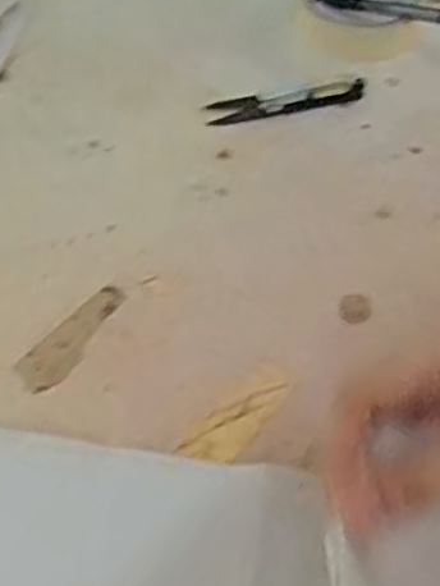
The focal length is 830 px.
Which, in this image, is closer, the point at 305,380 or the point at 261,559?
the point at 261,559

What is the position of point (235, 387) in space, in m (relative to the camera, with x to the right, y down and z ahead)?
(0.008, 0.044, 0.402)

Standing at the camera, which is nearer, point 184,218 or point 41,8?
point 184,218

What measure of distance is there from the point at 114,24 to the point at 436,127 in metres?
0.23

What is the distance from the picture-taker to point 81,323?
426mm

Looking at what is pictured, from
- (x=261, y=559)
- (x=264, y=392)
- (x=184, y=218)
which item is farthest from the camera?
(x=184, y=218)

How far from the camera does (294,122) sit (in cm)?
50.2

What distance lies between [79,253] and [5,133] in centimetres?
11.2

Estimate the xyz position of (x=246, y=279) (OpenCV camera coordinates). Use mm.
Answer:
(14, -7, 441)

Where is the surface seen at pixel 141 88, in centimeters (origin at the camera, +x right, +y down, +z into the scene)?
(-5.1, -13.2, 52.8)

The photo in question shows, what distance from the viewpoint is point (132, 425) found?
0.39 m

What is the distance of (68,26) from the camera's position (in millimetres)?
563

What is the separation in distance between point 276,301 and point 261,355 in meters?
0.03

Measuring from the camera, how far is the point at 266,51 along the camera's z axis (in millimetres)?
543

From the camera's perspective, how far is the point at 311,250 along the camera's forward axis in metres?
0.45

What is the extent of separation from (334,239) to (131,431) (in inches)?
6.02

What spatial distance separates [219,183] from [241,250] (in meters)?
0.05

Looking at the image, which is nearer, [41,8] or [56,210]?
[56,210]

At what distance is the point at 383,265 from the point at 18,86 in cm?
26.6

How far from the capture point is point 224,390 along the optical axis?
401 mm

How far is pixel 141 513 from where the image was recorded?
1.208 feet

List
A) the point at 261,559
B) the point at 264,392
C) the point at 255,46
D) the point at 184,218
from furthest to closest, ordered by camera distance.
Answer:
the point at 255,46 → the point at 184,218 → the point at 264,392 → the point at 261,559

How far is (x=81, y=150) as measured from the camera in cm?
50.0
